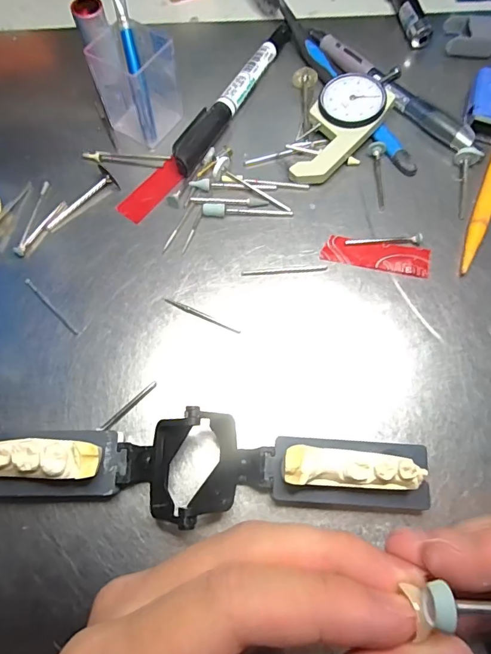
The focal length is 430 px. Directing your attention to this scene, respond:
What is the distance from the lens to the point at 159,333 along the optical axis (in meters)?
0.212

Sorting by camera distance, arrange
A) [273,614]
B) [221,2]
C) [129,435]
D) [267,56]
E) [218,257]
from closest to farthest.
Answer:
[273,614]
[129,435]
[218,257]
[267,56]
[221,2]

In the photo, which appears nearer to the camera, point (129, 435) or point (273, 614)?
point (273, 614)

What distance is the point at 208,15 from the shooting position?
0.980 feet

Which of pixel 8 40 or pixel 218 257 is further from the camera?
pixel 8 40

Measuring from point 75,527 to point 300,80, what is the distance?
0.886 ft

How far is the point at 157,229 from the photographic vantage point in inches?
9.11

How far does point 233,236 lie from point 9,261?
0.120 m

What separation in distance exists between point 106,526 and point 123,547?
1.2cm

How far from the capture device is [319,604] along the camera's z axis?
104mm

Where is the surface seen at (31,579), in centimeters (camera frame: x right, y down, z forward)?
(-8.7, 10.3, 17.5)

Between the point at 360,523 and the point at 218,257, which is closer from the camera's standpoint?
the point at 360,523

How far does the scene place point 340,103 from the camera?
24.5cm

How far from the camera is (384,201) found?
0.239m

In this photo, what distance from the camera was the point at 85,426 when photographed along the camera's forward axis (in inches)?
7.70

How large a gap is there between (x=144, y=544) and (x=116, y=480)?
3.0 centimetres

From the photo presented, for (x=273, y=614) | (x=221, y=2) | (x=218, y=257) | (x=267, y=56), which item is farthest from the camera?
(x=221, y=2)

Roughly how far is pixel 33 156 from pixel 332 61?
0.629 ft

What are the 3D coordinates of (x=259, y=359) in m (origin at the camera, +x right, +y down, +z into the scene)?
(0.007, 0.016, 0.207)

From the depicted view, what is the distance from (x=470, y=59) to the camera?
0.282 metres

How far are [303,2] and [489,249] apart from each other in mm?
225

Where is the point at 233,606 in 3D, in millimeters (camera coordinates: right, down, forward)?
(-3, 66, 102)

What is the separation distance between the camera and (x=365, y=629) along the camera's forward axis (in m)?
0.102
